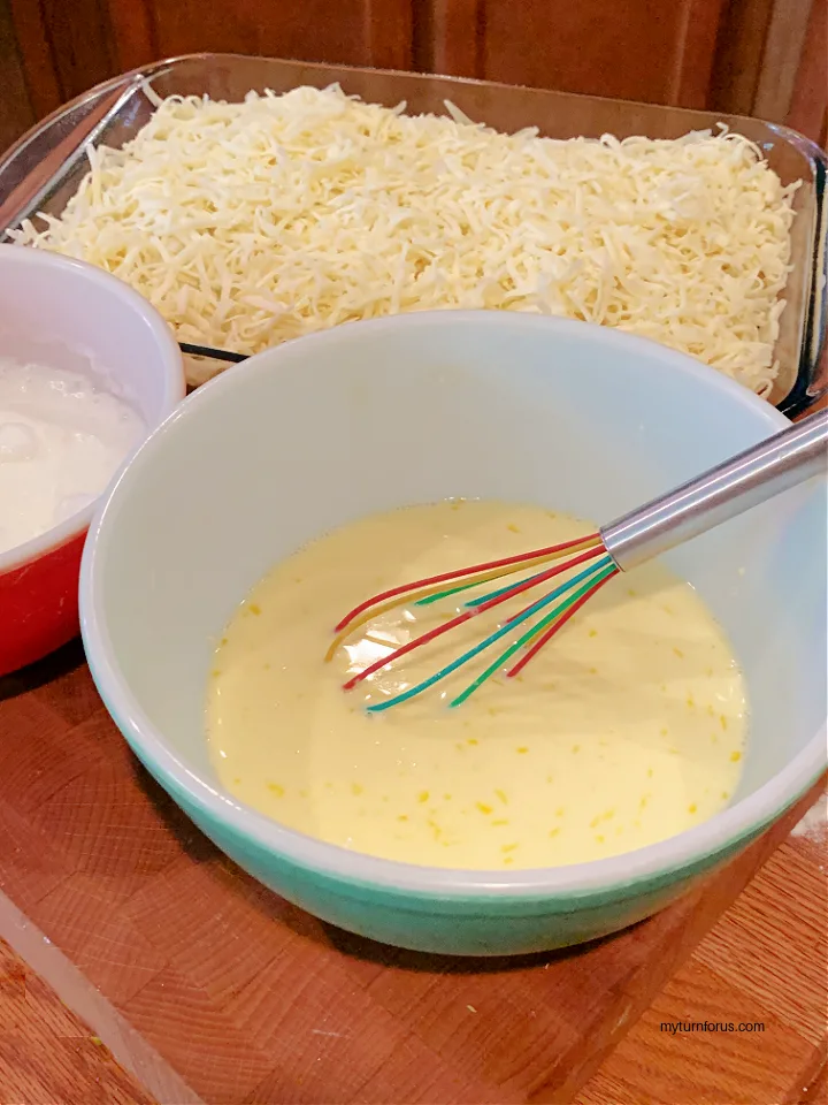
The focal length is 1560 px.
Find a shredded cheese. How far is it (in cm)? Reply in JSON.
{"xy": [429, 223], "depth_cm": 70.3}
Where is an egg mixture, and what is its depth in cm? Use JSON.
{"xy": [496, 749], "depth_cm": 50.3}
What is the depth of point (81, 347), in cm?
62.2
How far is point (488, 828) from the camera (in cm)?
48.1
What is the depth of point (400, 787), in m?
0.491
